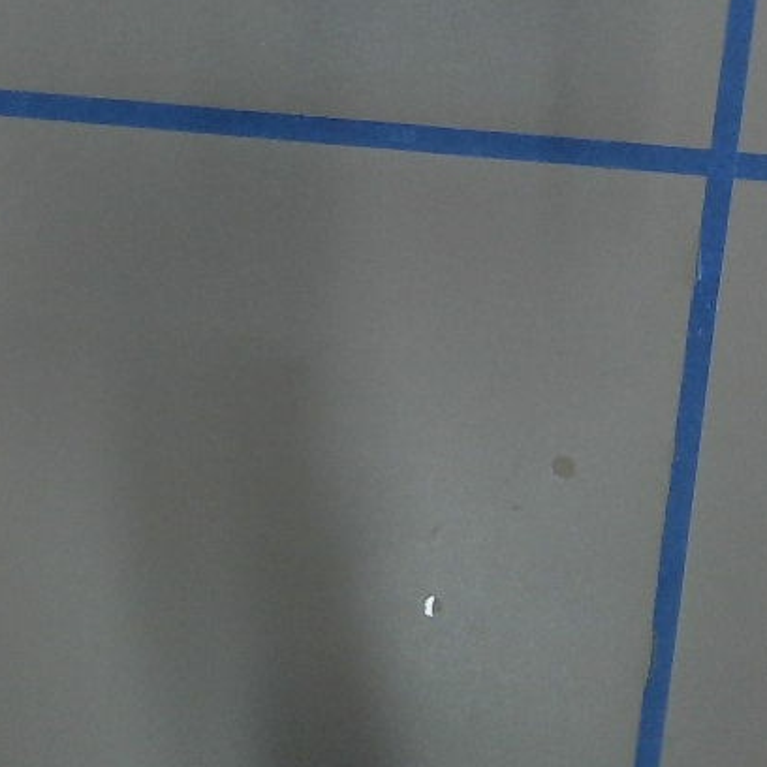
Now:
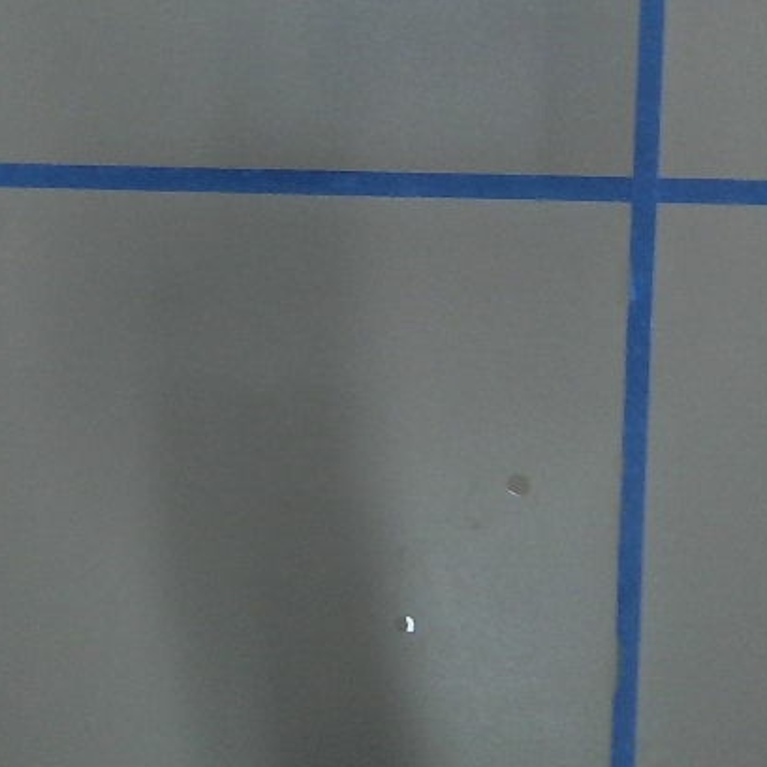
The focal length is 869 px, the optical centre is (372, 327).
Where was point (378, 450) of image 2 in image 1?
[418, 423]
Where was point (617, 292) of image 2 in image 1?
[682, 271]
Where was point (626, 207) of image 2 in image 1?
[702, 181]
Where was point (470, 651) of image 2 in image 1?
[501, 636]
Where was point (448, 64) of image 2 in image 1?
[521, 13]
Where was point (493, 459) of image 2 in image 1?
[539, 440]
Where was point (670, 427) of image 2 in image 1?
[725, 416]
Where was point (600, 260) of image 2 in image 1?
[667, 236]
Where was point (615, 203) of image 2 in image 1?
[689, 176]
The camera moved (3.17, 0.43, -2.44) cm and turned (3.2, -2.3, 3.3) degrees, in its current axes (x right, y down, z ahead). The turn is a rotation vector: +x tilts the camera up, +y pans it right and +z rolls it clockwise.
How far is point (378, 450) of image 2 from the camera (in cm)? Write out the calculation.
Match in image 1: (418, 423)
Lens distortion: small
Without the rotation = (418, 423) rotated by (-3.2, 2.3, -3.3) degrees = (460, 469)
Disparity in x = 460 - 378 = 82 px
Pixels from centre = 460 - 372 = 88 px
Depth = (focal length · move right - pixels from centre · move ahead) / disparity = (869 · 3.17 - 88 · (-2.44)) / 82 = (2754.73 - (-214.72)) / 82 = 2969.45 / 82 = 36.2 cm
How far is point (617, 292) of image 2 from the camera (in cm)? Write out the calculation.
Match in image 1: (682, 271)
Lens distortion: small
Without the rotation = (682, 271) rotated by (-3.2, 2.3, -3.3) degrees = (719, 300)
Disparity in x = 719 - 617 = 102 px
Pixels from centre = 719 - 372 = 347 px
Depth = (focal length · move right - pixels from centre · move ahead) / disparity = (869 · 3.17 - 347 · (-2.44)) / 102 = (2754.73 - (-846.68)) / 102 = 3601.41 / 102 = 35.3 cm
